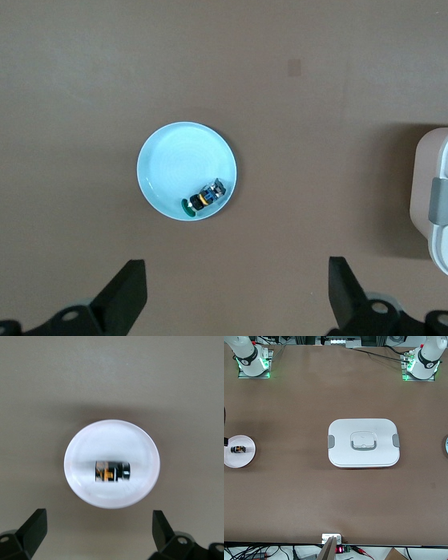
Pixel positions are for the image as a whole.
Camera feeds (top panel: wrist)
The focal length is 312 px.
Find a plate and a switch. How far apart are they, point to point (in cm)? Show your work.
Plate: pixel (172, 159), depth ≈ 58.0 cm
Switch: pixel (204, 199), depth ≈ 54.5 cm
Gap in the image plane ≈ 9.4 cm
Depth gap = 58.0 - 54.5 = 3.5 cm
Total distance = √(gap in the image plane² + depth gap²) = √(9.4² + 3.5²) = 10.0 cm
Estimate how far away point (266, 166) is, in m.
0.577
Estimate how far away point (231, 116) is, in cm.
56.9
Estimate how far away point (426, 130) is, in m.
0.557
